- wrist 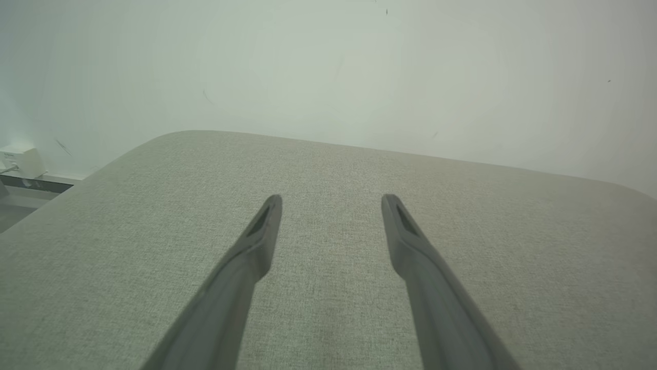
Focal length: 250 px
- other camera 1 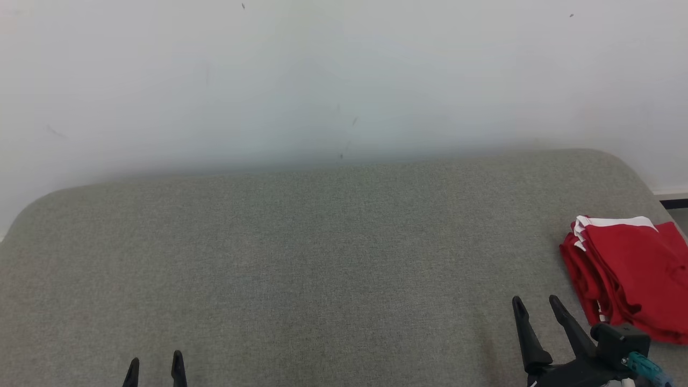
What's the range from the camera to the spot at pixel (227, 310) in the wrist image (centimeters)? Roughly 6.4 cm.
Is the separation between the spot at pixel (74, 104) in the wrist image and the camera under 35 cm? No.
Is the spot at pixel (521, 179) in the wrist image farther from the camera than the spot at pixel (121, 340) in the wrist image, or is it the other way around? The spot at pixel (521, 179) in the wrist image.
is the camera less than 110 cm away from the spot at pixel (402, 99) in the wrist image Yes.
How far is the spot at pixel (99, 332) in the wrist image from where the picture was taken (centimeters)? Roughly 16.5 cm.
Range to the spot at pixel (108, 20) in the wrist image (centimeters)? Roughly 52.8 cm.
